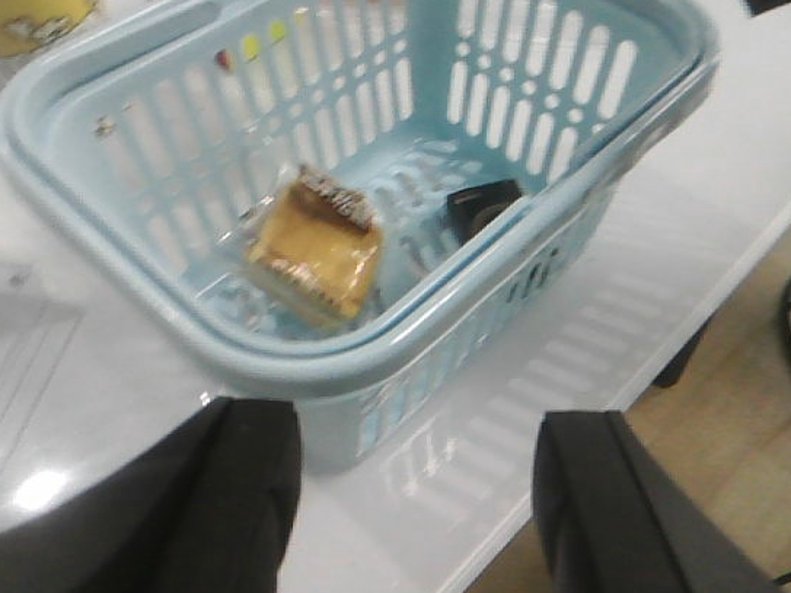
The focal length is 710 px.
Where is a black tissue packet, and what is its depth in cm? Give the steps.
Pixel: (474, 207)
Endpoints: (450, 222), (516, 182)
Span in pixels = √((516 - 450)² + (222 - 182)²) = 77 px
Real span ≈ 5.7 cm
Depth = focal length · real span / span in pixels = 710 · 5.7 / 77 = 52.6 cm
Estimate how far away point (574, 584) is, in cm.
8.8
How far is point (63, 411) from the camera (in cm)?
43.4
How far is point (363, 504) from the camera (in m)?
0.407
